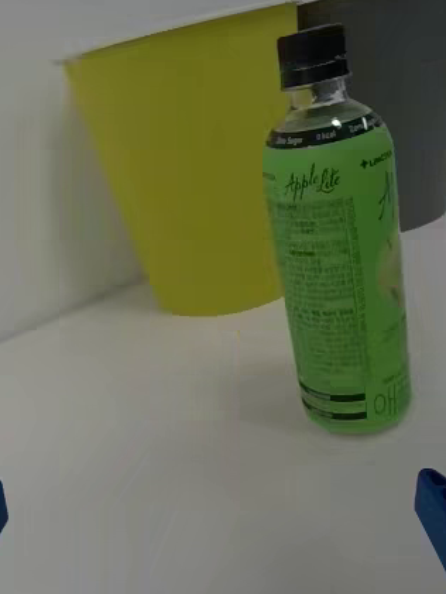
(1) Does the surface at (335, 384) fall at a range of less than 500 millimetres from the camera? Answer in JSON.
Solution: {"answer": true}
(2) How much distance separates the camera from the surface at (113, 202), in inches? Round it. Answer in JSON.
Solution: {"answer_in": 23}
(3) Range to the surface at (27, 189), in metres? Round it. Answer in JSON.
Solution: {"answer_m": 0.52}
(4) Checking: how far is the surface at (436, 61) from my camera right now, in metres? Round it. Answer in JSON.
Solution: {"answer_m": 0.52}
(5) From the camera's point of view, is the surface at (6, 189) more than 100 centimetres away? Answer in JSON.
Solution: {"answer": false}
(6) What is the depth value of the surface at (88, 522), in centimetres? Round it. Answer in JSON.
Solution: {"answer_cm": 29}
